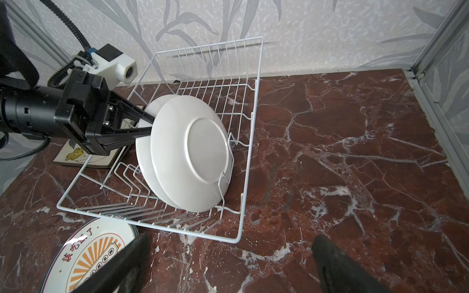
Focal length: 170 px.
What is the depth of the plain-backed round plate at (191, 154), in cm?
27.7
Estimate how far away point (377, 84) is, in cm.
41.7
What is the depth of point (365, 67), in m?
0.475
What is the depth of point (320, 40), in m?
0.454
